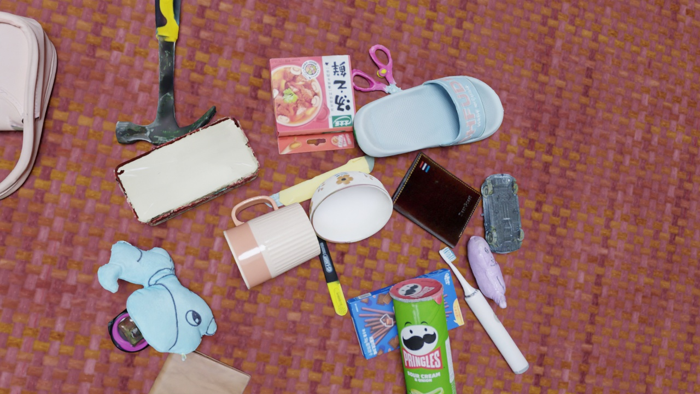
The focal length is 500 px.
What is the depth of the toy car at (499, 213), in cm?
75.8
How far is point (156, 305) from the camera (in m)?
0.608
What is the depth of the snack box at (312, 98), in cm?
70.6
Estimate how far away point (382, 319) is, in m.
0.714
